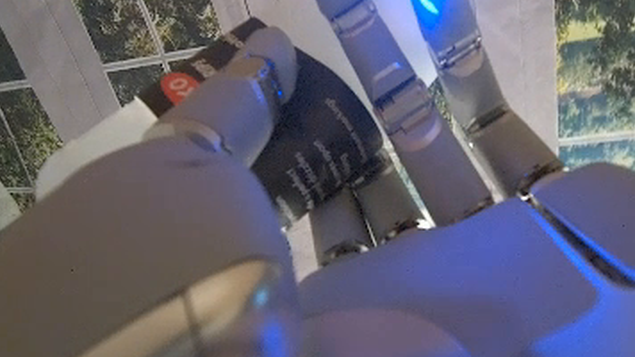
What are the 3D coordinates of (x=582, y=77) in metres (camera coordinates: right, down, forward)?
(0.363, -0.126, 0.480)

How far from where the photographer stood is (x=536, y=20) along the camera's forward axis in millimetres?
469

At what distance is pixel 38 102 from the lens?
814 mm

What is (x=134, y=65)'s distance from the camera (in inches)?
27.97

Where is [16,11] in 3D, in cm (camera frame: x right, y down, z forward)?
(-46.9, -25.2, 73.4)

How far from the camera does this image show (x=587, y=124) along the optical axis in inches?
19.78

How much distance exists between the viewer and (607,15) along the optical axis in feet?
1.439

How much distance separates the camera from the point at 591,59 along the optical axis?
468mm

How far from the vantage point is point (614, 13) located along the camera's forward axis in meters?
0.435

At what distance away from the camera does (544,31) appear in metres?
0.471

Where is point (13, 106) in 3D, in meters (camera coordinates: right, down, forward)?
(-0.530, -0.126, 0.837)

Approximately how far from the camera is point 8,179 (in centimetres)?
93.6
